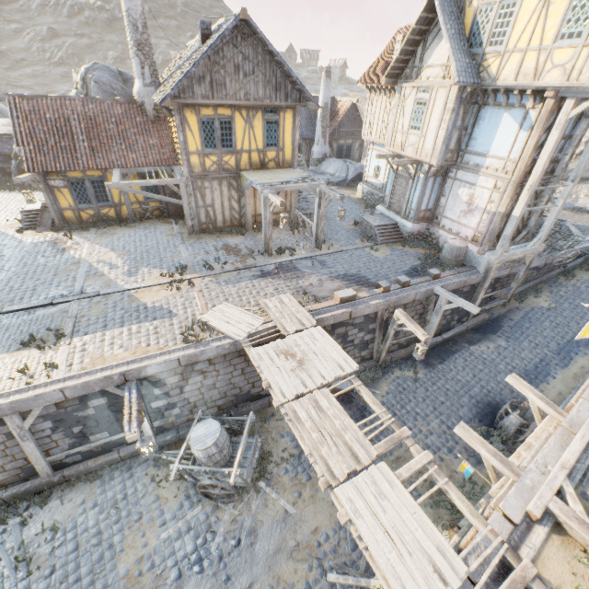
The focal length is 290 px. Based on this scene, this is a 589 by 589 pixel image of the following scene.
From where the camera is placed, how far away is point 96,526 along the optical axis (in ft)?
26.0

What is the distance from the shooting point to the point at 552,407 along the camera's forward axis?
7.59 meters

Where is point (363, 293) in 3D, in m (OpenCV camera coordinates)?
(2.67, -0.05, 11.48)

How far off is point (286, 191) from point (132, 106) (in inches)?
364

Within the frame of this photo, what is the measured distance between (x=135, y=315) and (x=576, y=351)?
1840cm

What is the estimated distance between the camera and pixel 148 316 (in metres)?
10.1

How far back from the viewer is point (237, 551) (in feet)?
25.0

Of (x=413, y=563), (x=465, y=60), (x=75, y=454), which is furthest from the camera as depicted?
(x=465, y=60)

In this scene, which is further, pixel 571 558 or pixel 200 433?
pixel 200 433

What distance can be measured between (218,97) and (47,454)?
46.4 feet

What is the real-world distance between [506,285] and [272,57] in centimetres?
1569

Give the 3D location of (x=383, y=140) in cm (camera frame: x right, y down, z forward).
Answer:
(547, -950, 1814)

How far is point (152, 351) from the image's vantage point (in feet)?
28.8

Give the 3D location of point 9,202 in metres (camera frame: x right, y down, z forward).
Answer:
(-18.03, -5.85, 18.64)

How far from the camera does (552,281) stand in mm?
16672

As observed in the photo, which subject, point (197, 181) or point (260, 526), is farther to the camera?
point (197, 181)

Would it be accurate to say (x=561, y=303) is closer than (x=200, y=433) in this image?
No

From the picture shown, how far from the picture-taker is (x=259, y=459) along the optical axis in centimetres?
927

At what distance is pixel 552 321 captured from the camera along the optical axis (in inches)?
572

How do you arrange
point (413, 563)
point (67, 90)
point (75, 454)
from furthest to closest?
1. point (67, 90)
2. point (75, 454)
3. point (413, 563)

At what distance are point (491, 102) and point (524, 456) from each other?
1275 centimetres

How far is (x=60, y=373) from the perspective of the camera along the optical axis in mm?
7984

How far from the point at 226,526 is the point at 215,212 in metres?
13.2
